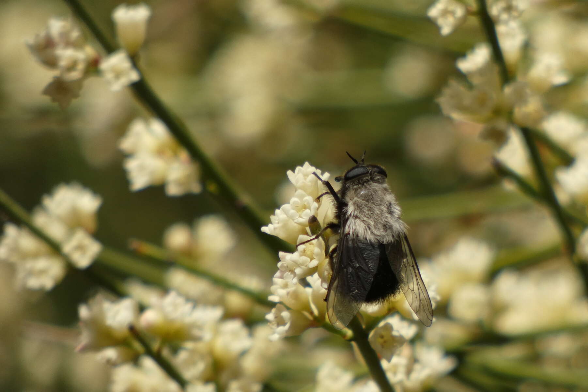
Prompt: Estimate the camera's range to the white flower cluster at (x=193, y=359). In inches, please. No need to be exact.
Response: Its depth is about 4 in.

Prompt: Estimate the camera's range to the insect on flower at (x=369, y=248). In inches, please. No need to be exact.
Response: Its depth is about 4 in.

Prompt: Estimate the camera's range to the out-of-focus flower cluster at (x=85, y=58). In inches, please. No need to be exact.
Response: Its depth is about 4 in.

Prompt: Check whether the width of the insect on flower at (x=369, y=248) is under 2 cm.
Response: yes

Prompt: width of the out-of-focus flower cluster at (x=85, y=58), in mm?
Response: 10 mm wide.

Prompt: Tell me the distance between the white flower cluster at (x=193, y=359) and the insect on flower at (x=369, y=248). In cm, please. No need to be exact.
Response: Roughly 2 cm.

